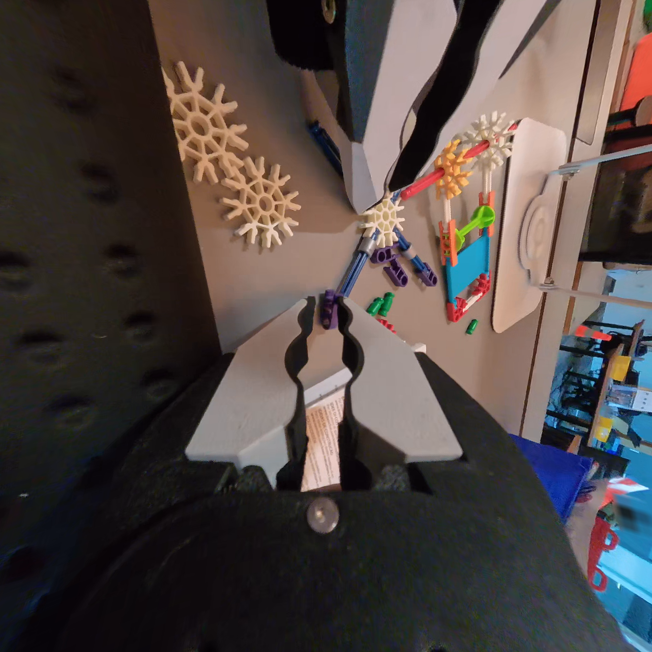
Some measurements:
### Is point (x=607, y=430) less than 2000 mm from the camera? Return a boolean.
False

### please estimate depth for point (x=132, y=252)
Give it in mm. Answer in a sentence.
From the lens, point (x=132, y=252) is about 87 mm away.

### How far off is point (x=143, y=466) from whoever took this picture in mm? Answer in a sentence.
Measured from the camera, point (x=143, y=466) is 60 mm away.

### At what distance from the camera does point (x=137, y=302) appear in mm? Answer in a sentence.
The estimated depth of point (x=137, y=302) from the camera is 91 mm.

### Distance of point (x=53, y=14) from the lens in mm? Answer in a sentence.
The range from the camera to point (x=53, y=14) is 68 mm.

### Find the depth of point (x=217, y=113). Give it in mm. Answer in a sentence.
In camera coordinates, point (x=217, y=113) has a depth of 106 mm.

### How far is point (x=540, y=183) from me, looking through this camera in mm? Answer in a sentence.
The picture puts point (x=540, y=183) at a depth of 322 mm.

